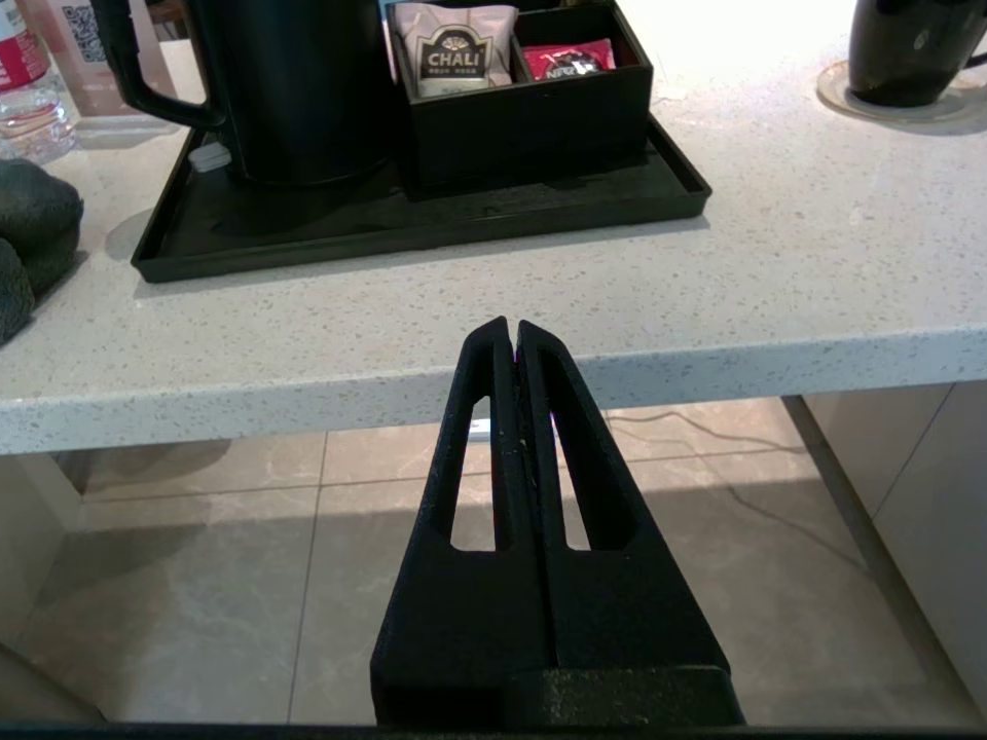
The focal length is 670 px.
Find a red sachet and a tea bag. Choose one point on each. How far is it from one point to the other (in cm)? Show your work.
Red sachet: at (571, 60), depth: about 48.5 cm
Tea bag: at (457, 37), depth: about 46.6 cm
Offset in the image plane: about 8.4 cm
Depth offset = 48.5 - 46.6 = 1.9 cm
Distance = sqrt(offset in the image plane^2 + depth offset^2) = sqrt(8.4^2 + 1.9^2) = 8.6 cm
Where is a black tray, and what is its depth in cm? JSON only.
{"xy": [228, 224], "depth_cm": 45.1}
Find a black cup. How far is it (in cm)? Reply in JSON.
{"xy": [918, 37], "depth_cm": 48.2}
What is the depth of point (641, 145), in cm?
47.9
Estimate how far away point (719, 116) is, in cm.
51.1
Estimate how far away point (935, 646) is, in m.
0.957
